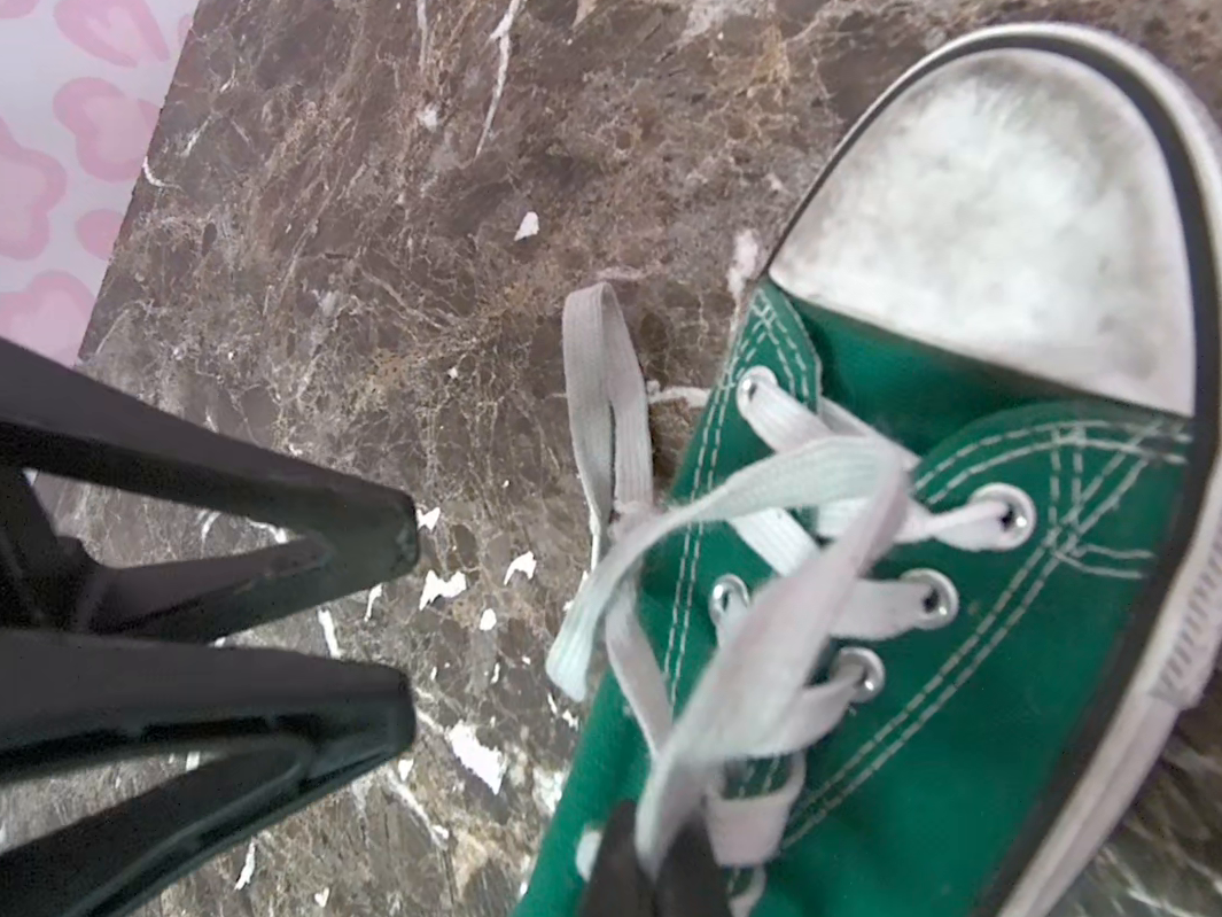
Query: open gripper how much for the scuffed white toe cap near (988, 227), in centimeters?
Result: 5.5 centimeters
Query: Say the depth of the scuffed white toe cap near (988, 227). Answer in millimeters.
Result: 121 millimeters
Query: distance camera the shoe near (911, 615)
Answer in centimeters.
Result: 12.1 centimeters
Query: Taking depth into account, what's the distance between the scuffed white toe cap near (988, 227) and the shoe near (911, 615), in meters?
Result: 0.058 meters
